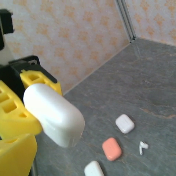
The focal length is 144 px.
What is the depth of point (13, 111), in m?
0.119
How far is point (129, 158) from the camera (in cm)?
37.3
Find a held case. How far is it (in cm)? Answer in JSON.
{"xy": [54, 113], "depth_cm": 10.8}
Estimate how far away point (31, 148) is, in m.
0.088
